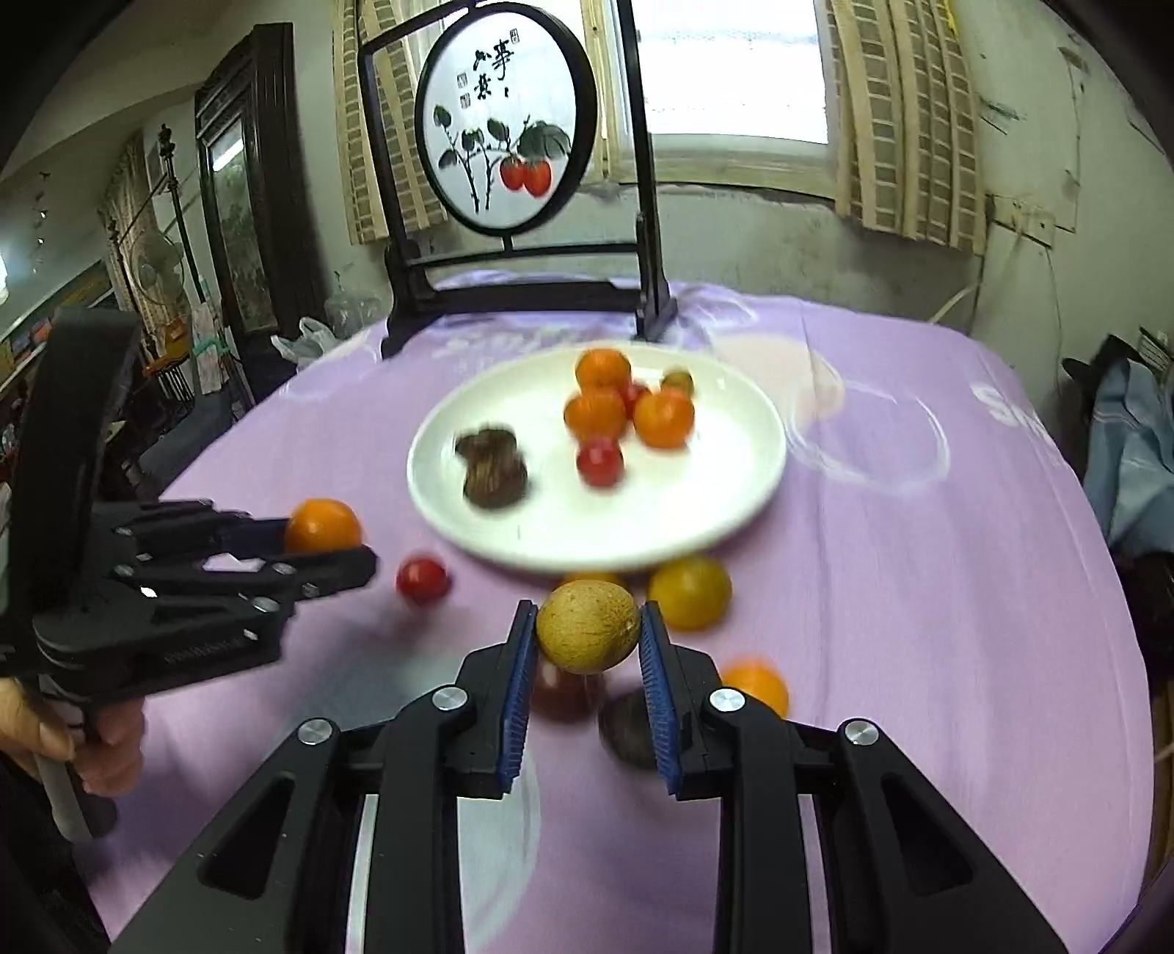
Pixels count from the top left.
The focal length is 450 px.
In this image, which is closer: the dark wooden screen stand located at (507, 125) or the cherry tomato located at (424, 578)? The cherry tomato
Does the yellowish-green round fruit located at (588, 626) stretch wider than 0.5 inches? Yep
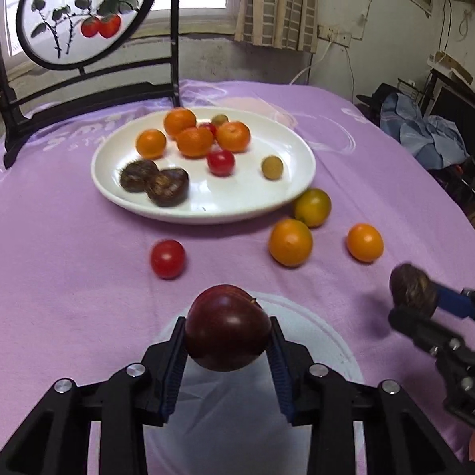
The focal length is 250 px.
In this image, which is closer: the dark red plum-like fruit located at (228, 329) or the cherry tomato located at (168, 258)? The dark red plum-like fruit
Does the dark red plum-like fruit located at (228, 329) stretch wider than 0.74 inches? Yep
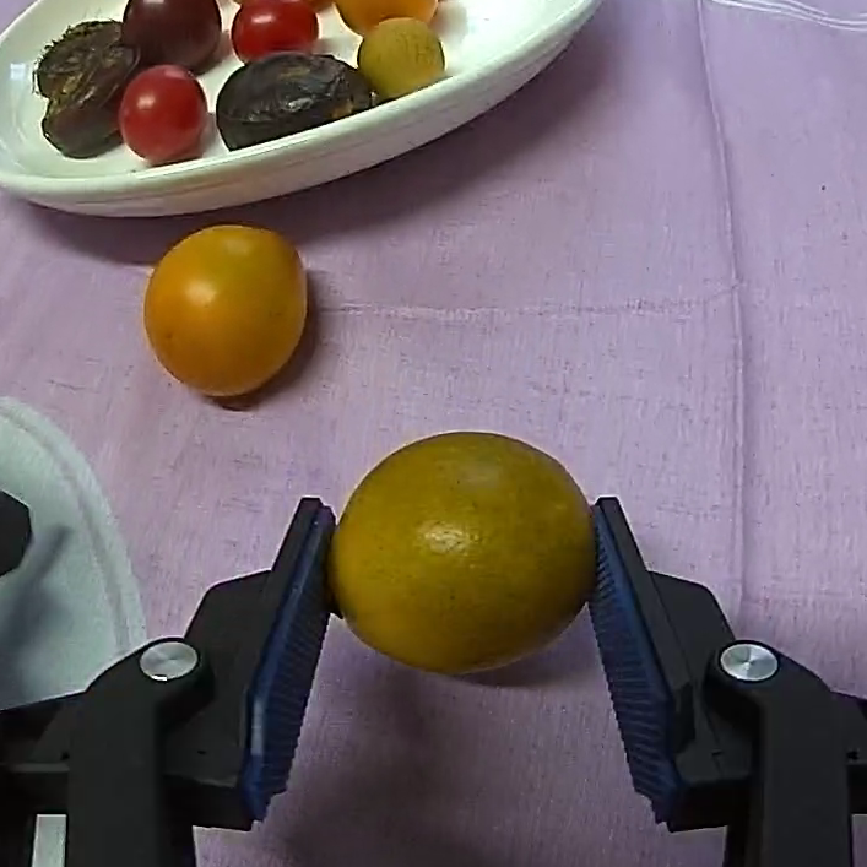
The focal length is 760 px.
Does the yellow-orange fruit located at (461, 554) stretch wider than 0.9 inches? Yep
